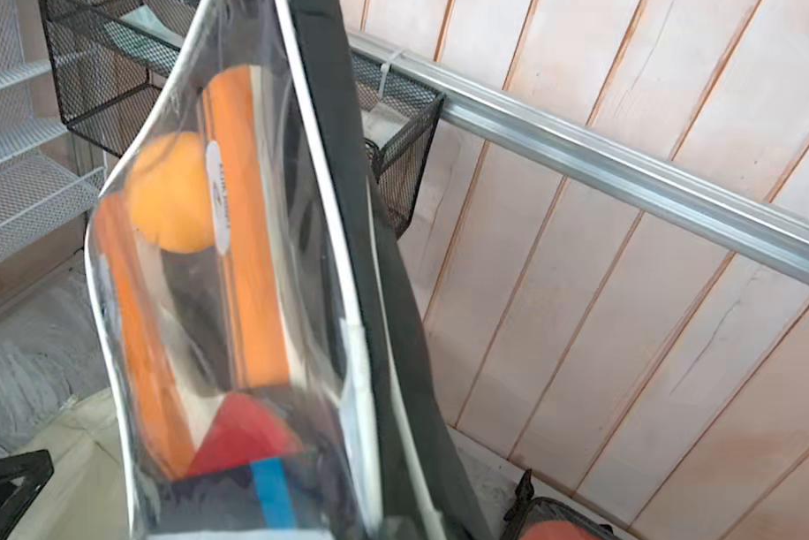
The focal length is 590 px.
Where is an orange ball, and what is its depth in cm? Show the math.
Location: (177, 233)
Endpoints: (161, 135), (174, 252)
Size in pixels = √((174 − 161)² + (252 − 135)²) = 118 px
True size ≈ 3.2 cm
Distance = focal length × true size ÷ size in pixels = 590 × 3.2 ÷ 118 = 16.0 cm
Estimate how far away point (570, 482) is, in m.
0.67
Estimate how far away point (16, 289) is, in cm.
74.5
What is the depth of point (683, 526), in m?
0.62
